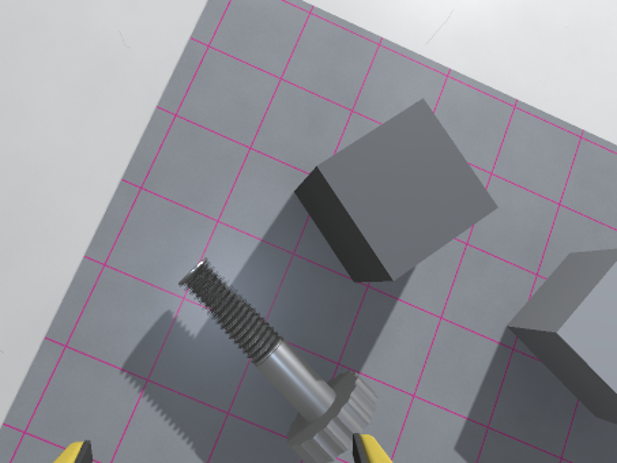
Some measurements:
<question>I want to know how far the block seen at (x=394, y=196) is from the camera. Roughly is fine.</question>
<answer>184 millimeters</answer>
<question>Estimate, in the real 3D scene, the distance from the bolt seen at (x=290, y=375) to the block seen at (x=394, y=196). Roughly is fine.</question>
<answer>77 millimeters</answer>
<question>So how far away from us is the bolt seen at (x=290, y=375) in this picture? Roughly is fine.</question>
<answer>191 millimeters</answer>
<question>From the viewpoint of this shot, is the spot at pixel (x=373, y=337) under 400 millimeters away? (yes/no)</question>
<answer>yes</answer>
<question>What's the distance from my viewpoint to the spot at pixel (x=613, y=335)? Roughly is fine.</question>
<answer>211 millimeters</answer>
<question>What distance separates the spot at pixel (x=609, y=273) from the camera? Roughly is fine.</question>
<answer>214 millimeters</answer>
